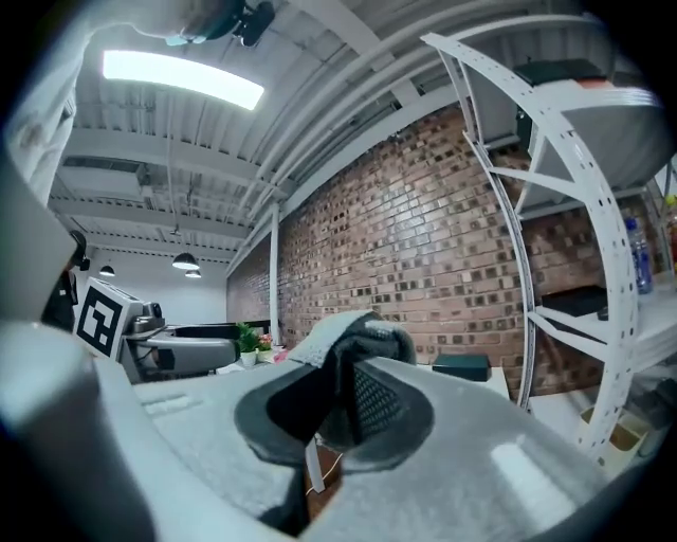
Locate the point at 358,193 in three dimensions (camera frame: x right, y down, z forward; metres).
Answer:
(0.144, -0.636, 1.202)

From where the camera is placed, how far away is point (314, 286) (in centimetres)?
148.9

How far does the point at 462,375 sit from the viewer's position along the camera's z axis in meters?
0.500

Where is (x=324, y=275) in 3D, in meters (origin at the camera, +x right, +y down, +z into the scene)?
(-0.141, 0.030, 1.406)

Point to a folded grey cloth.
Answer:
(351, 333)

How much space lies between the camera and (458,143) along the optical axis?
2.178 feet

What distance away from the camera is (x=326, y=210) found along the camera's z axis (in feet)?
4.838

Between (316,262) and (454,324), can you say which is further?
(316,262)

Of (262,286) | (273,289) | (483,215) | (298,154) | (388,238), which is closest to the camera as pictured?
(483,215)

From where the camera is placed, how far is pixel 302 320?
5.250ft

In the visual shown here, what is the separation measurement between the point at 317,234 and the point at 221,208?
7.932 feet

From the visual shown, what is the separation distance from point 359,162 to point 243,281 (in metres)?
3.521

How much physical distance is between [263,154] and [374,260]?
196.8cm

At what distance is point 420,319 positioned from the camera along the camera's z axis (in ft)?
2.639

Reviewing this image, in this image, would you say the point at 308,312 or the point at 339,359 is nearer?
the point at 339,359

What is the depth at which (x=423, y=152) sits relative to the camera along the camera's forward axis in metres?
0.825

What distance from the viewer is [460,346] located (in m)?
0.638

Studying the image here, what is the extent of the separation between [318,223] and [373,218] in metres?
0.647
